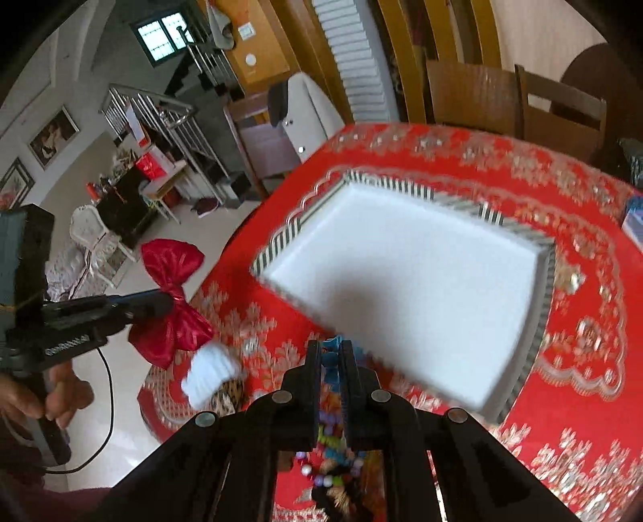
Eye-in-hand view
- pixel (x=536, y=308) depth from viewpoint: 7.5 in
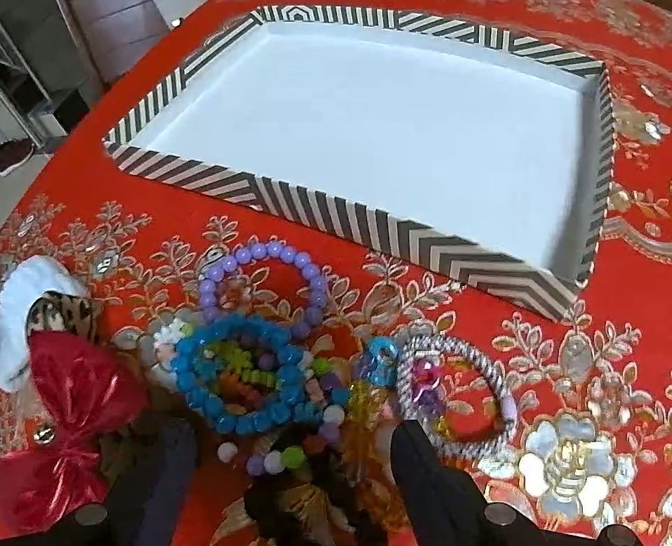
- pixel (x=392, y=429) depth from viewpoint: 7.2 in
